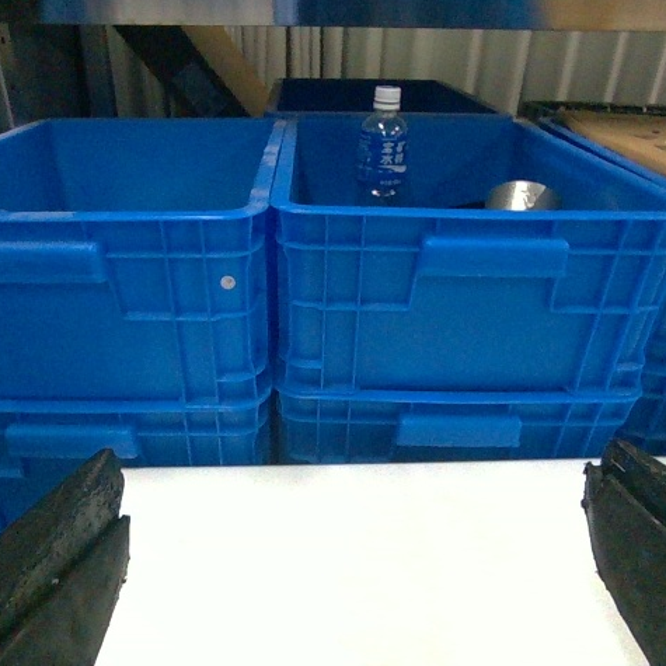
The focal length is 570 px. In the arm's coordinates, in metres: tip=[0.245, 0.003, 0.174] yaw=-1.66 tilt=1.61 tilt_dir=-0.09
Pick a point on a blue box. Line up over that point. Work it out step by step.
Blue box: pixel (66, 260)
Going straight down, the gripper lands: below the picture
Error right in the picture ≈ -0.165 m
Error up in the picture ≈ 0.276 m
Picture right, in the arm's axes = (cos(yaw), sin(yaw)) = (cos(-1.66), sin(-1.66)) = (-0.089, -0.996)
Picture up, in the arm's axes = (-sin(yaw), cos(yaw)) = (0.996, -0.089)
Move = error right × picture right + error up × picture up = -0.165 × (-0.089, -0.996) + 0.276 × (0.996, -0.089) = (0.290, 0.140) m
Target = tip + move = (0.245, 0.003) + (0.290, 0.140) = (0.535, 0.143) m
Length of the move = √(0.290² + 0.140²) = 0.322 m
Lined up already (within 0.02 m)? 0.322 ≥ 0.02, so no
